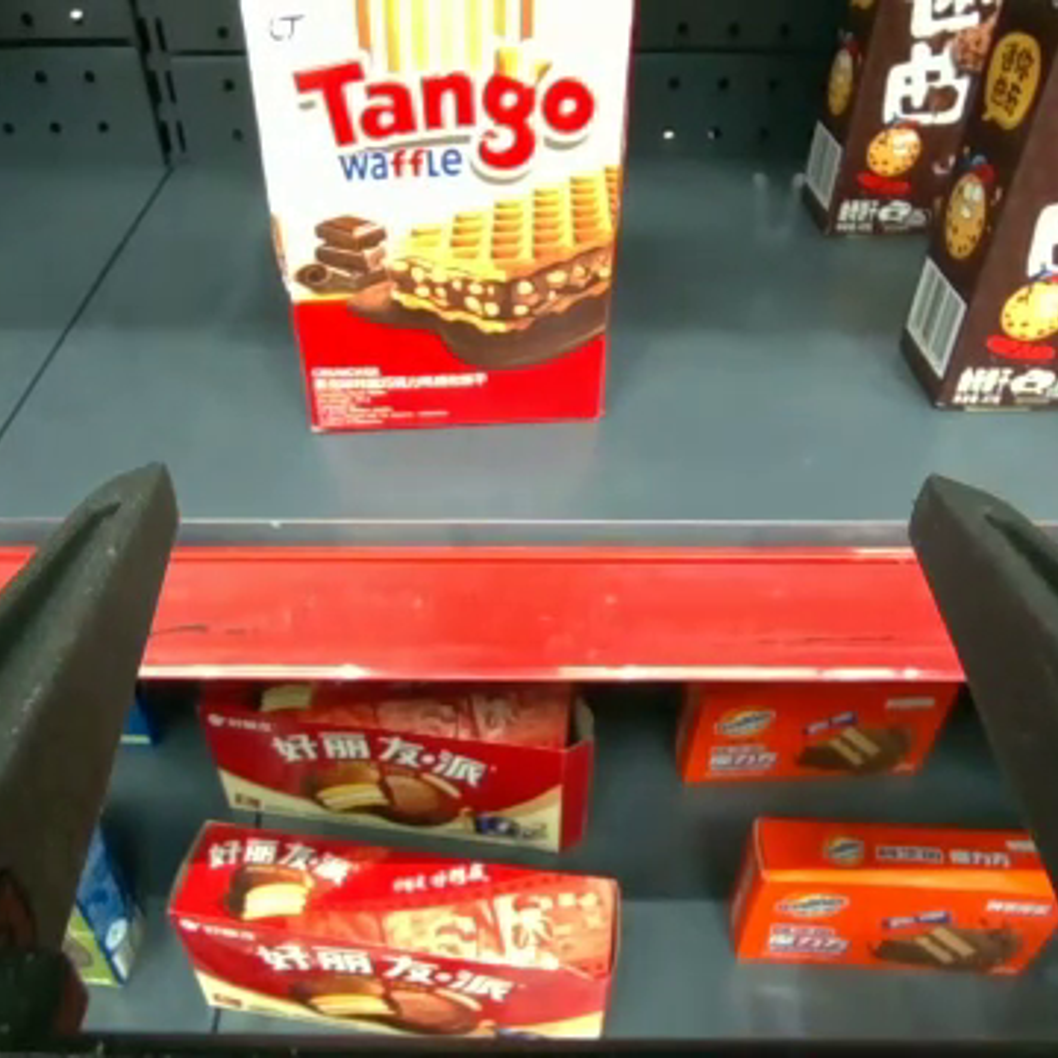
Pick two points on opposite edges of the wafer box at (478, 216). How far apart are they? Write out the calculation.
Actual size ≈ 10.6 cm
Opposite edges: (271, 216), (621, 216)
Size in the image = 621 − 271 = 350 px
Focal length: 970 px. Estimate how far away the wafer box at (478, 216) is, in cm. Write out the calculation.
Distance = focal length × actual size ÷ size in the image = 970 × 10.6 ÷ 350 = 29.4 cm
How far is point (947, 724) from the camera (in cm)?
72.3
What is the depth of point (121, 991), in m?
0.578
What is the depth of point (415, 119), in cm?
26.5
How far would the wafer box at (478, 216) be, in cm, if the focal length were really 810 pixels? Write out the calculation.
Distance = focal length × actual size ÷ size in the image = 810 × 10.6 ÷ 350 = 24.5 cm
